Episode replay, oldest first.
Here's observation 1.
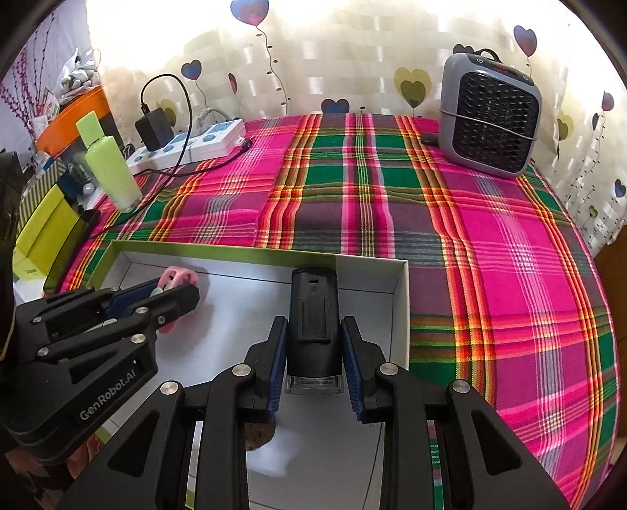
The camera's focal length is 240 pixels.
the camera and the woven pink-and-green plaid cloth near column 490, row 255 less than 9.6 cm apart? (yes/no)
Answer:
No
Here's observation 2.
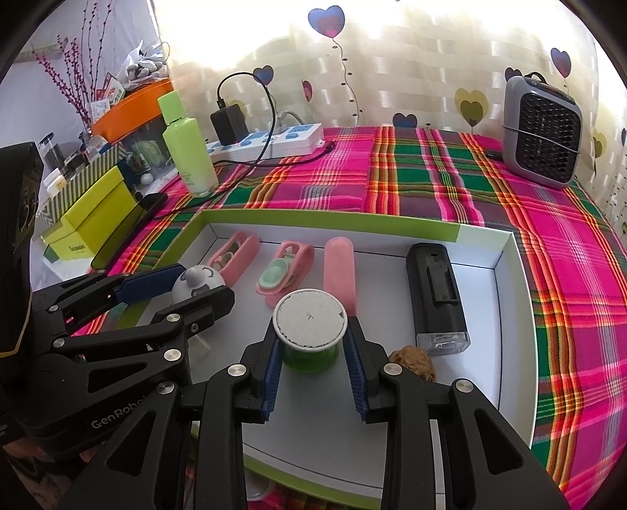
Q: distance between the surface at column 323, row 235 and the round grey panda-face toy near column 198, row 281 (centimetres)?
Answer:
Close to 9.0 cm.
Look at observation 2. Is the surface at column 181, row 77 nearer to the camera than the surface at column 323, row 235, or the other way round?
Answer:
The surface at column 323, row 235 is nearer.
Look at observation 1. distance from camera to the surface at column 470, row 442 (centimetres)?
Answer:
It's about 3.9 cm away.
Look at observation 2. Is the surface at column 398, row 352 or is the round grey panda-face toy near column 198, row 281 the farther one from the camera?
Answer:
My answer is the round grey panda-face toy near column 198, row 281.
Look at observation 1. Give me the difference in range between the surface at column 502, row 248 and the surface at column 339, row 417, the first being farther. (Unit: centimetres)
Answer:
The surface at column 502, row 248 is farther by 4.5 cm.
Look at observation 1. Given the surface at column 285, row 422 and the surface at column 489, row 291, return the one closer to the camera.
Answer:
Closer: the surface at column 285, row 422
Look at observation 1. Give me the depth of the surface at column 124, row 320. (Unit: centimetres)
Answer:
8.9 cm or so.
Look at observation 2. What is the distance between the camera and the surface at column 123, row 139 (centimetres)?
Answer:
About 34.4 cm from the camera.
